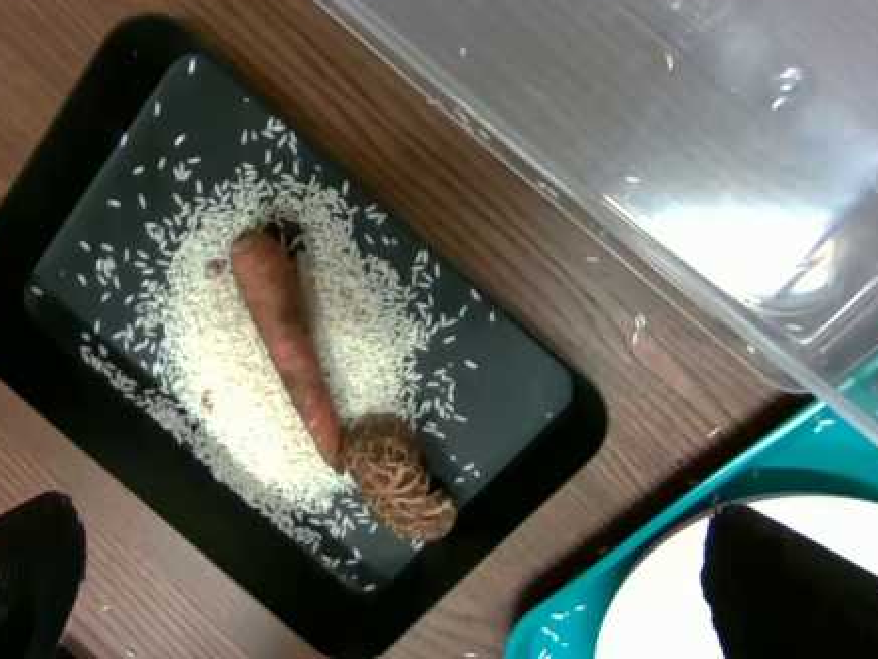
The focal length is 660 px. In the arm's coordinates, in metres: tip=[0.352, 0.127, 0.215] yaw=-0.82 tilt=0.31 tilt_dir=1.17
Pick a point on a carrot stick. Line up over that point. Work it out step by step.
Carrot stick: pixel (266, 278)
Going straight down, the gripper lands at: (455, 293)
Offset right in the picture: about -0.084 m
Offset up in the picture: about 0.008 m
Picture right, in the arm's axes = (cos(yaw), sin(yaw)) = (cos(-0.82), sin(-0.82)) = (0.682, -0.731)
Picture up, in the arm's axes = (-sin(yaw), cos(yaw)) = (0.731, 0.682)
Move = offset right * picture right + offset up * picture up = -0.084 * (0.682, -0.731) + 0.008 * (0.731, 0.682) = (-0.051, 0.067) m
Goal = tip + move = (0.352, 0.127) + (-0.051, 0.067) = (0.301, 0.194) m
Distance to move = sqrt((-0.051)^2 + 0.067^2) = 0.084 m
Lined up already (within 0.02 m)? 0.084 >= 0.02, so no
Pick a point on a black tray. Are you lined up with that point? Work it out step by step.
Black tray: pixel (25, 314)
Going straight down, the gripper lands at: (455, 293)
Offset right in the picture: about -0.228 m
Offset up in the picture: about -0.019 m
Picture right, in the arm's axes = (cos(yaw), sin(yaw)) = (cos(-0.82), sin(-0.82)) = (0.682, -0.731)
Picture up, in the arm's axes = (-sin(yaw), cos(yaw)) = (0.731, 0.682)
Move = offset right * picture right + offset up * picture up = -0.228 * (0.682, -0.731) + (-0.019) * (0.731, 0.682) = (-0.169, 0.154) m
Goal = tip + move = (0.352, 0.127) + (-0.169, 0.154) = (0.183, 0.281) m
Distance to move = sqrt((-0.169)^2 + 0.154^2) = 0.229 m
Lined up (within 0.02 m)? 0.229 >= 0.02, so no
